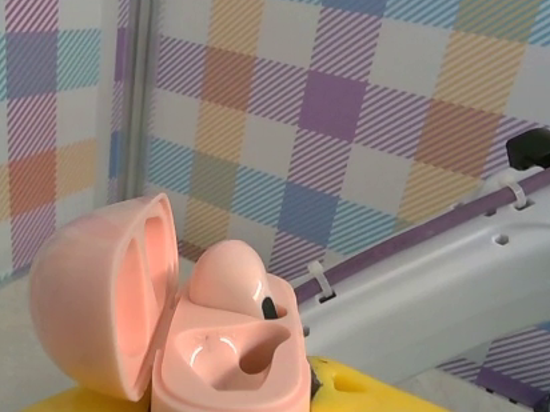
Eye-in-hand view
The estimated depth of the pink charging case at (232, 407) from the camera is 0.067m.
The z-distance from the camera to the spot at (108, 290) is 0.073m.
Taking the spot at (248, 340) as the reference, the spot at (279, 152) is farther away by 0.738m.
Of the spot at (40, 18) and the spot at (102, 14), the one with the larger depth is the spot at (102, 14).
